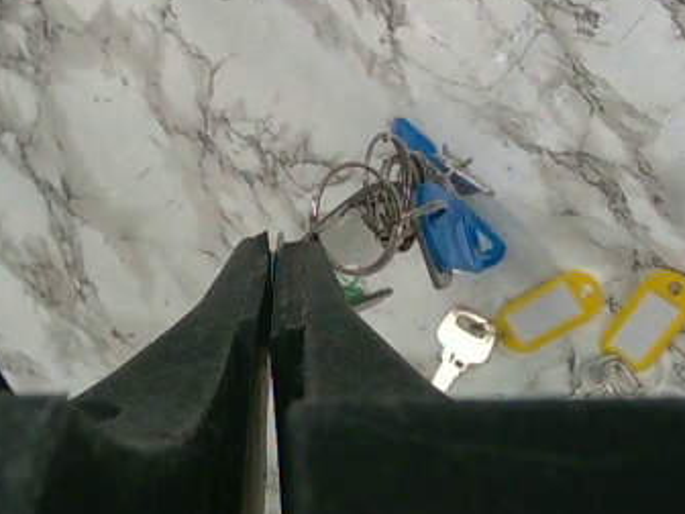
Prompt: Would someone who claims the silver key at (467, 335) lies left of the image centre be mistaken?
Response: Yes

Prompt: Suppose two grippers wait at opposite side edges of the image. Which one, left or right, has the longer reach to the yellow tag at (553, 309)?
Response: Left

